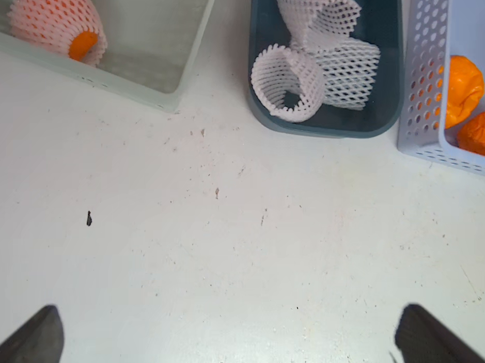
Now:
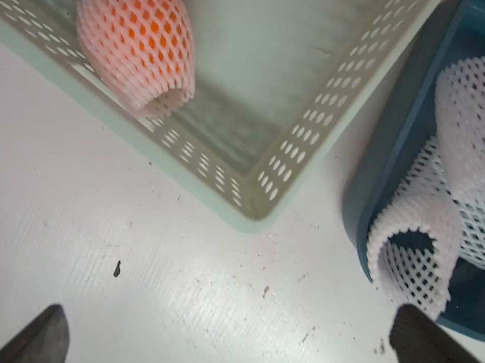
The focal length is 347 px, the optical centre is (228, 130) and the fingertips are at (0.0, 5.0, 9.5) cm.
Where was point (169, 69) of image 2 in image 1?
[80, 18]
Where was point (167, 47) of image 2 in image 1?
[75, 6]
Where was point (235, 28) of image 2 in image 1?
[128, 11]
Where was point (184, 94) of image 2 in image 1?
[99, 42]
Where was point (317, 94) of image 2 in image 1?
[189, 14]
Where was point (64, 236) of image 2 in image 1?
[36, 207]
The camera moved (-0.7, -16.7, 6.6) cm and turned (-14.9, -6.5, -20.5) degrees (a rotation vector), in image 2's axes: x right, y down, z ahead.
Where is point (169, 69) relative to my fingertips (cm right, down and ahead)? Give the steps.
In image 1: (80, 18)
Lens distortion: small
Without the rotation = (80, 18) rotated by (14.9, 6.5, 20.5) degrees = (176, -131)
Disparity in y = -131 − 69 = -200 px
Pixels from centre = -131 − 130 = -261 px
Depth = (focal length × move down − pixels from centre × move ahead) / disparity = (347 × (-16.7) − (-261) × 6.6) / (-200) = (-5794.9 − (-1722.6)) / (-200) = -4072.3 / (-200) = 20.4 cm
Right of the camera ≈ -3.5 cm
Down from the camera ≈ -3.4 cm
From the fingertips = (right, down, depth) − fingertips = (-3.5, -3.4, 20.4) − (0.0, 5.0, 9.5) = (-3.5, -8.4, 10.9) cm
Between the fingers? no
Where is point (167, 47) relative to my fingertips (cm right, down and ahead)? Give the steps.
In image 1: (75, 6)
Lens distortion: small
Without the rotation = (75, 6) rotated by (14.9, 6.5, 20.5) degrees = (175, -147)
Disparity in y = -147 − 47 = -194 px
Pixels from centre = -147 − 130 = -277 px
Depth = (focal length × move down − pixels from centre × move ahead) / disparity = (347 × (-16.7) − (-277) × 6.6) / (-194) = (-5794.9 − (-1828.2)) / (-194) = -3966.7 / (-194) = 20.4 cm
Right of the camera ≈ -3.6 cm
Down from the camera ≈ -4.6 cm
From the fingertips = (right, down, depth) − fingertips = (-3.6, -4.6, 20.4) − (0.0, 5.0, 9.5) = (-3.6, -9.6, 10.9) cm
Between the fingers? no
